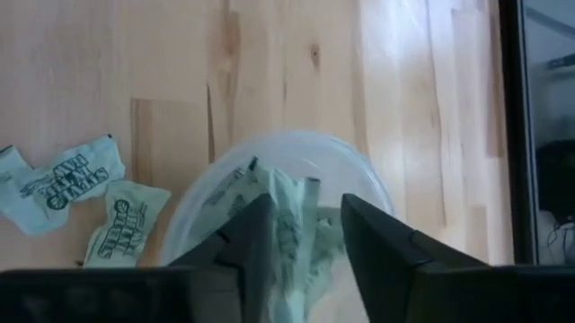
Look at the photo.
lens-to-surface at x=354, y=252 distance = 92 millimetres
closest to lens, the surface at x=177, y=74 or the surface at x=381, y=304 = the surface at x=381, y=304
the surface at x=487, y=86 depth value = 338 millimetres
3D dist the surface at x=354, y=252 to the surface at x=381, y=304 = 19 millimetres
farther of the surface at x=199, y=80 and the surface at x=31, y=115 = the surface at x=199, y=80
